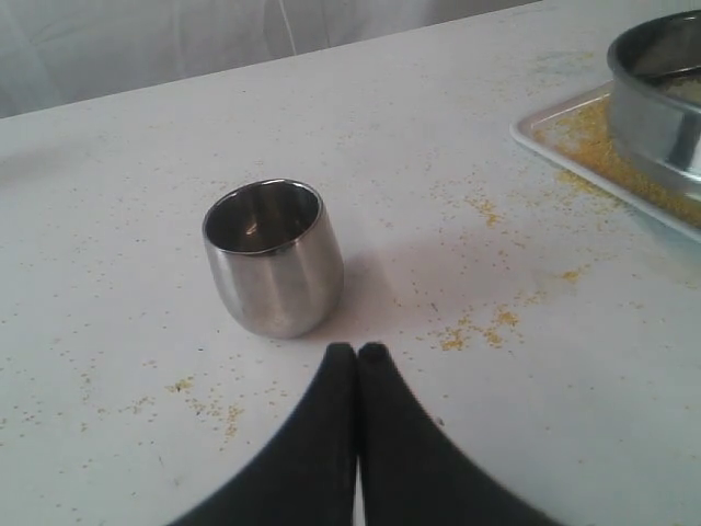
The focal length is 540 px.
Input: camera to the spot at pixel column 578, row 152 distance pls
a. 93.0 centimeters b. 42.6 centimeters
Output: b.
Input: Which one is more distant from the lens: the spot at pixel column 338, row 153 or the spot at pixel column 314, row 323?
a. the spot at pixel column 338, row 153 b. the spot at pixel column 314, row 323
Output: a.
Input: What distance is the spot at pixel column 566, row 407 from the camera at?
a. 26.3 centimeters b. 42.4 centimeters c. 68.2 centimeters
Output: a.
Input: Is it the spot at pixel column 114, row 357 or the spot at pixel column 460, row 398 that's closer to the camera?
a. the spot at pixel column 114, row 357 b. the spot at pixel column 460, row 398
Output: b.
Input: is the spot at pixel column 345, row 119 further away than 30 centimeters from cam
a. No b. Yes
Output: b.
